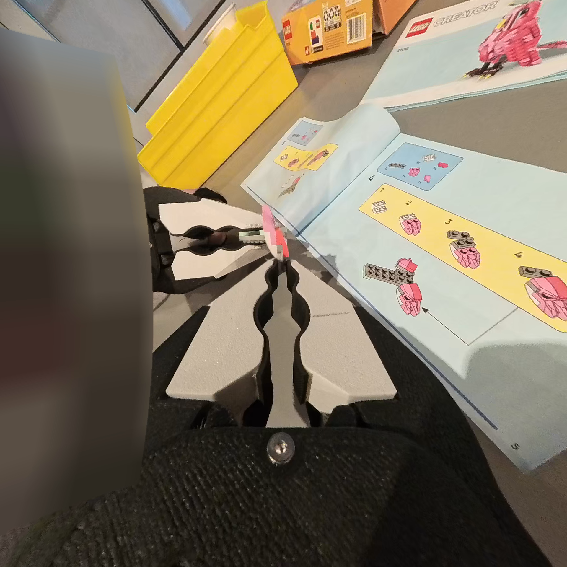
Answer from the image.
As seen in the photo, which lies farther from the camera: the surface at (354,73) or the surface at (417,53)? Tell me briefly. It's the surface at (354,73).
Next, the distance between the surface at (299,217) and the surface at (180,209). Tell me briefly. Around 9.9 cm, point to point.
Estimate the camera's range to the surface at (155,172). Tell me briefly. Close to 39.5 cm.
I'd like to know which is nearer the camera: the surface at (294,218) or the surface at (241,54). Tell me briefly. I'd say the surface at (294,218).
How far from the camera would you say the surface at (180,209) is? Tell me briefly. About 18.9 cm.
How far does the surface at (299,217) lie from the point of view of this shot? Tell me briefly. I'd estimate 21.4 cm.
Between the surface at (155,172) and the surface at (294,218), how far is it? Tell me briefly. approx 31.3 cm
